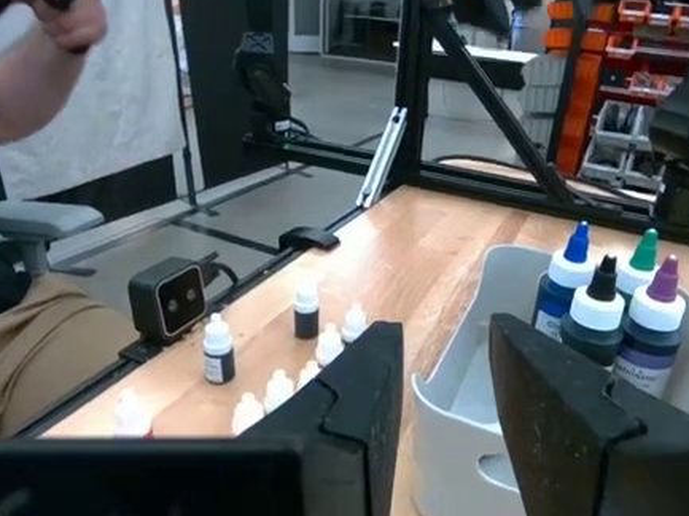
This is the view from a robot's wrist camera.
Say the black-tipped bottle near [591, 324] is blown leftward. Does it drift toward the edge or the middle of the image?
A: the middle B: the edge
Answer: A
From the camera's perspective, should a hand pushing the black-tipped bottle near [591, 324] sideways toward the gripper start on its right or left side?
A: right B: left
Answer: A
